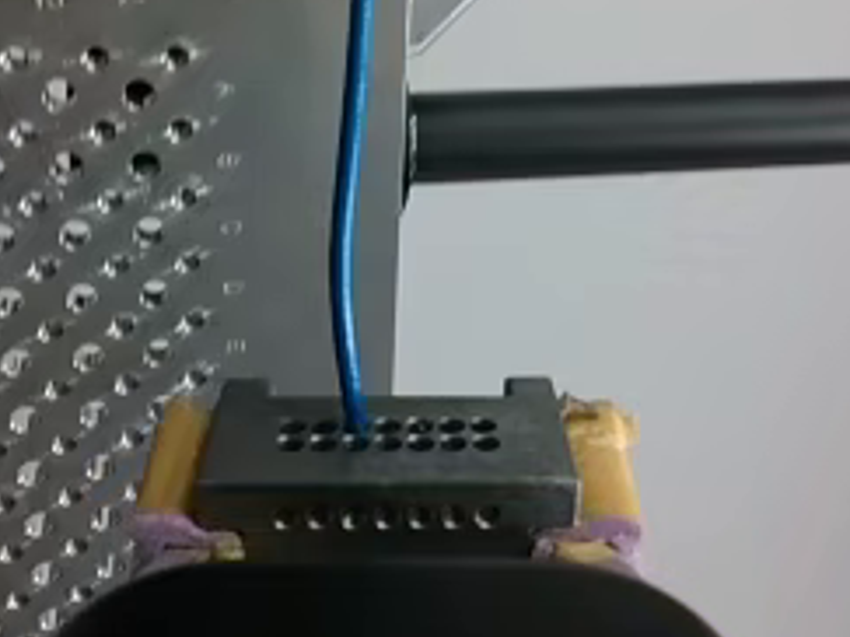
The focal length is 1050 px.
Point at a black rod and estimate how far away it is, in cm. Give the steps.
Position in the image: (753, 124)
Edges: (762, 86), (766, 167)
Span in the image = √((766 - 762)² + (167 - 86)²) = 81 px
True span ≈ 2.5 cm
Distance = focal length · true span / span in the image = 1050 · 2.5 / 81 = 32.4 cm
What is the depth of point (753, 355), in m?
0.399
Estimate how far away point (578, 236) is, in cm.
36.0
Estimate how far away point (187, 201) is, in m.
0.294
